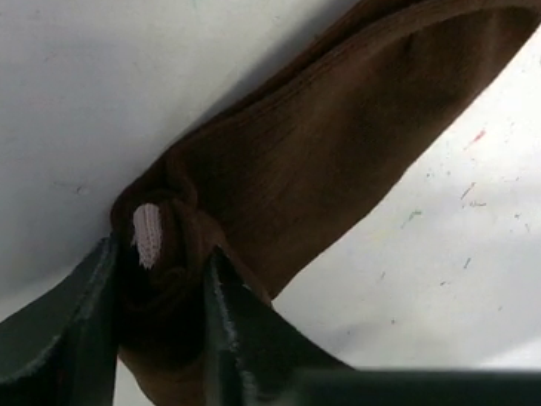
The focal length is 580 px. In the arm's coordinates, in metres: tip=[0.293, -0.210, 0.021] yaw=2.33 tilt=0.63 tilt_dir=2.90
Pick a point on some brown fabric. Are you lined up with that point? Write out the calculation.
Brown fabric: pixel (273, 178)
Spot straight below the gripper: (164, 254)
Gap right in the picture ≈ 0.039 m
Gap up in the picture ≈ 0.009 m
Picture right, in the arm's axes = (cos(yaw), sin(yaw)) = (cos(2.33), sin(2.33)) = (-0.688, 0.725)
Picture up, in the arm's axes = (-sin(yaw), cos(yaw)) = (-0.725, -0.688)
Move = gap right × picture right + gap up × picture up = 0.039 × (-0.688, 0.725) + 0.009 × (-0.725, -0.688) = (-0.033, 0.022) m
Goal = tip + move = (0.293, -0.210) + (-0.033, 0.022) = (0.260, -0.188) m
Length of the move = √((-0.033)² + 0.022²) = 0.040 m
Lined up (within 0.02 m)? 0.040 ≥ 0.02, so no
